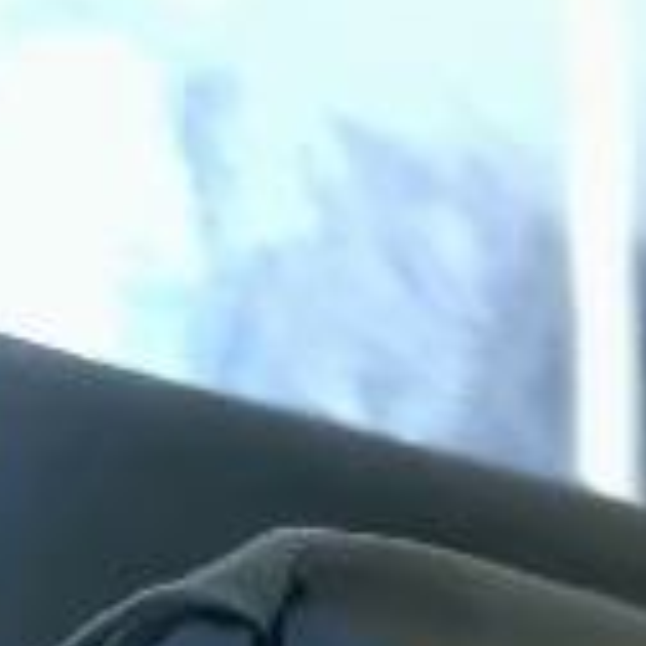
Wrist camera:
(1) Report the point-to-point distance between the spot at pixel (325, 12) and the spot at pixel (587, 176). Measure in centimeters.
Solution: Approximately 12.5 cm.
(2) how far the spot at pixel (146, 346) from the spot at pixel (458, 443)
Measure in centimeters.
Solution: Approximately 11.4 cm.
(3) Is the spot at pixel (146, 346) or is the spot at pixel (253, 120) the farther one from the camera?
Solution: The spot at pixel (253, 120).
